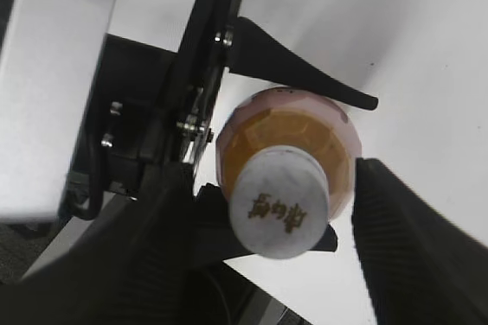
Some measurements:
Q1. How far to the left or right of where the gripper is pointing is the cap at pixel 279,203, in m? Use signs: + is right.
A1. 0.001

